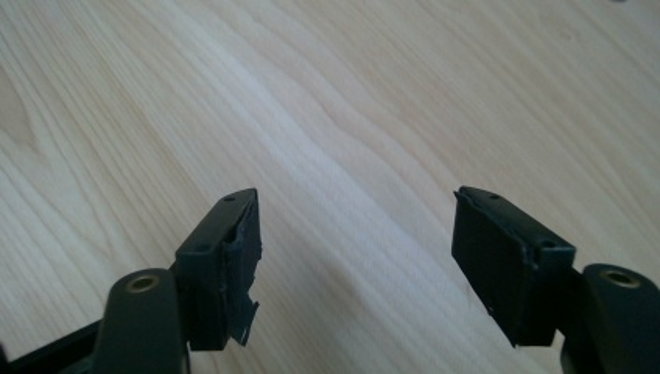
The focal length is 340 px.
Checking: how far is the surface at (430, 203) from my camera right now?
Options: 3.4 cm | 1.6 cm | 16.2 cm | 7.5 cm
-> 16.2 cm
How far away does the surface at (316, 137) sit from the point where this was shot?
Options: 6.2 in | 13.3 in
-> 6.2 in
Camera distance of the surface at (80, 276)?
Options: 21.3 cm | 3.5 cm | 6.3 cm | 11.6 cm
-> 11.6 cm
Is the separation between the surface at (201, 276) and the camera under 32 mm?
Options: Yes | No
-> No
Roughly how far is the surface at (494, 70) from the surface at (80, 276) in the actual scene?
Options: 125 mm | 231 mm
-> 231 mm
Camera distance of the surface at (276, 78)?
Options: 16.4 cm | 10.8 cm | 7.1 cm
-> 16.4 cm
